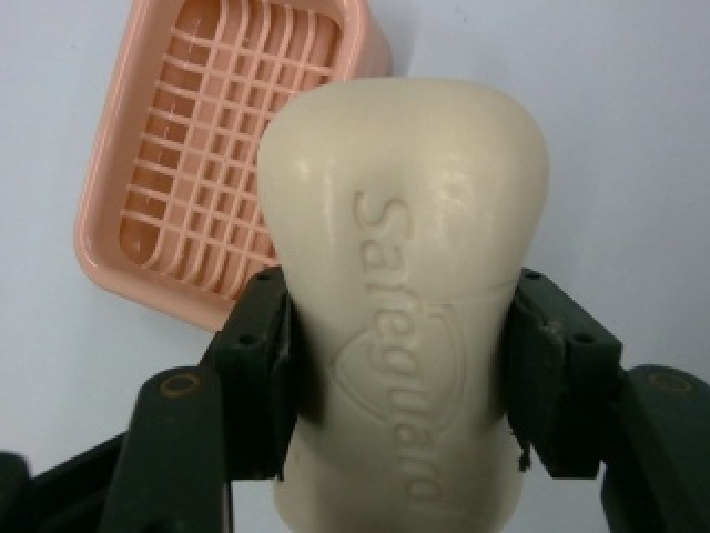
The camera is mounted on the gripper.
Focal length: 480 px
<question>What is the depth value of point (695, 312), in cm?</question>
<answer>The camera is 15.4 centimeters from point (695, 312).</answer>
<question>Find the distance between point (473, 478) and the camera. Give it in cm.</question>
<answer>8.8 centimeters or so.</answer>
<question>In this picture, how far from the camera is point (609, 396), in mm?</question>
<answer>I'd say 72 millimeters.</answer>
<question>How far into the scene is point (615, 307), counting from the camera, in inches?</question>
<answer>6.3 inches.</answer>
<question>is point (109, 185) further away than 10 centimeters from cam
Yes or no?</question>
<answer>yes</answer>
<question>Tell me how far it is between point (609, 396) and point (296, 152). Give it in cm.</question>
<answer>6.2 centimeters</answer>
